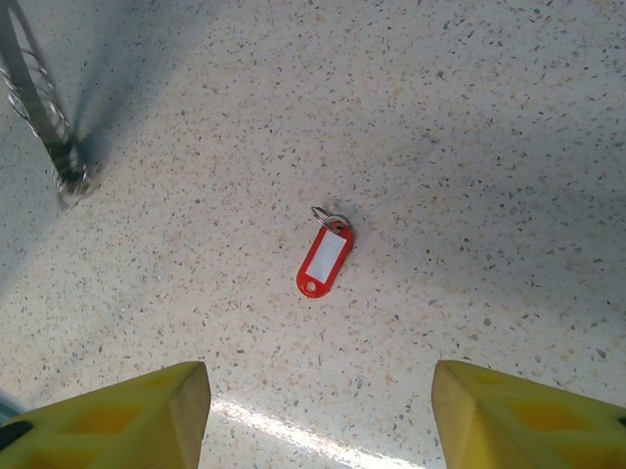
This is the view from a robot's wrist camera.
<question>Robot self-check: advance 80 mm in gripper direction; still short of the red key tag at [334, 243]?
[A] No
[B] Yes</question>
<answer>B</answer>
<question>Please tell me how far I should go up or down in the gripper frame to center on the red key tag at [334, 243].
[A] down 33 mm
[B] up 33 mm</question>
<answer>A</answer>
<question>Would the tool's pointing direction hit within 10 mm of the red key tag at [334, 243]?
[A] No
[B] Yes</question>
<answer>A</answer>
